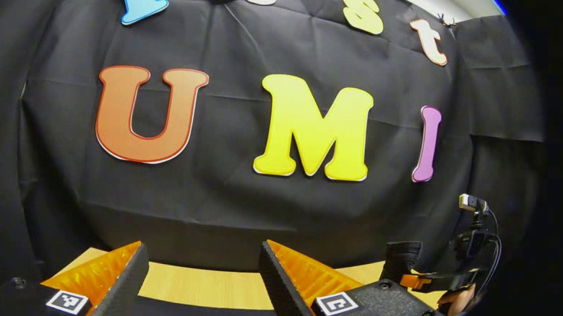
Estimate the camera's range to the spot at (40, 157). It's about 388mm away.
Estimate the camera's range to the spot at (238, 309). It's about 422mm away.
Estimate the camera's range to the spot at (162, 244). It's about 530mm away.
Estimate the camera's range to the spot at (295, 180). It's about 613mm away.
